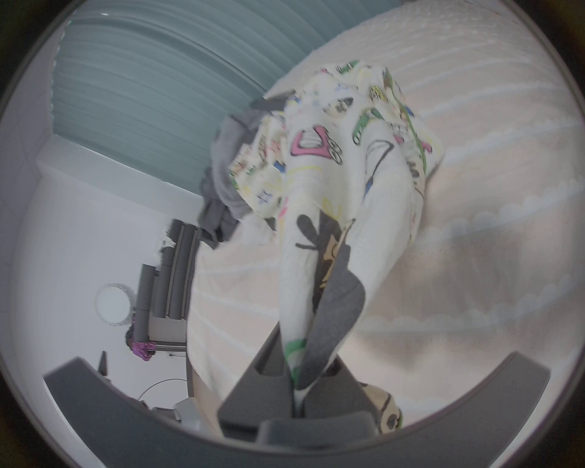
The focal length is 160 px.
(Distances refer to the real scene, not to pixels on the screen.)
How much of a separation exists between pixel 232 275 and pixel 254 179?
223 mm

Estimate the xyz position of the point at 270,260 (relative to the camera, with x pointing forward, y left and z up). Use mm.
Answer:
(265, 37, -45)

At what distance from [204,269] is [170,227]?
5.561ft

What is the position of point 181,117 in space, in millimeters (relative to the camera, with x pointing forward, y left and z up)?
(1035, 1005, 1050)

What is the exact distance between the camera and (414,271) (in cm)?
11.7

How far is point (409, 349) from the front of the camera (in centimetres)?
9.7

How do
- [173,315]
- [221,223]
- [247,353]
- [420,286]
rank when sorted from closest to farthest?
1. [420,286]
2. [247,353]
3. [221,223]
4. [173,315]

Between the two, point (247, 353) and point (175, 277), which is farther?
point (175, 277)

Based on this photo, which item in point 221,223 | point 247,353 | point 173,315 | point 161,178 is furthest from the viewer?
point 161,178

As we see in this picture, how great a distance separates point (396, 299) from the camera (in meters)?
0.121

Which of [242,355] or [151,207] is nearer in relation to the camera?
[242,355]

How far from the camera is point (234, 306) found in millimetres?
306

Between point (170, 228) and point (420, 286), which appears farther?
point (170, 228)

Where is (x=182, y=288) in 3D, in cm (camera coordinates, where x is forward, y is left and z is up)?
(154.7, 126.9, -63.4)

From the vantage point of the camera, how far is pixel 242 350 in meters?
0.245

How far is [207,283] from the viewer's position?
45.7cm

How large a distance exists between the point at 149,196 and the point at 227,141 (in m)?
2.074

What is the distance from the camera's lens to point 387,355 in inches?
4.25

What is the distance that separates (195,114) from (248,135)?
1.343 meters

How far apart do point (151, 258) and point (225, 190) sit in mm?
2161

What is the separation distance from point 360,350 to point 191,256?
2.114 m

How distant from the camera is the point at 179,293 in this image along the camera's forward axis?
1500 millimetres

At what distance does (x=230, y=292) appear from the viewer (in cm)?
33.5
